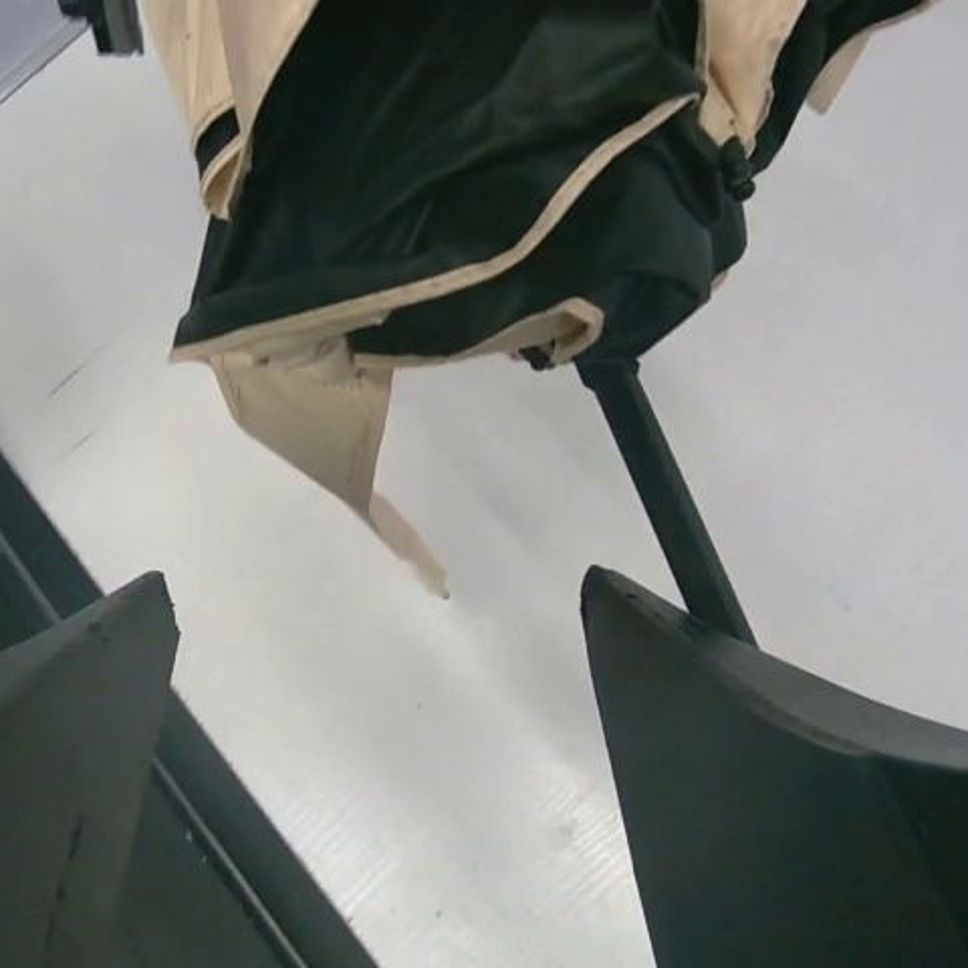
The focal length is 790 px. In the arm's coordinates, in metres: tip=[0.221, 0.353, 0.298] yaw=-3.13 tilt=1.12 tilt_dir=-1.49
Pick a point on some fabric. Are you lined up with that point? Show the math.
Fabric: pixel (446, 180)
Spot straight below the gripper: (471, 649)
Error right in the image ≈ 0.019 m (measured in the arm's xy plane; from this camera angle, the point appears left of the landing spot)
Error up in the image ≈ 0.041 m
Image right, in the arm's axes = (cos(yaw), sin(yaw)) = (cos(-3.13), sin(-3.13)) = (-1.000, -0.012)
Image up, in the arm's axes = (-sin(yaw), cos(yaw)) = (0.012, -1.000)
Move = error right × image right + error up × image up = 0.019 × (-1.000, -0.012) + 0.041 × (0.012, -1.000) = (-0.019, -0.041) m
New position = tip + move = (0.221, 0.353) + (-0.019, -0.041) = (0.202, 0.312) m
Length of the move = √((-0.019)² + (-0.041)²) = 0.045 m
Lined up (within 0.02 m)? 0.045 ≥ 0.02, so no
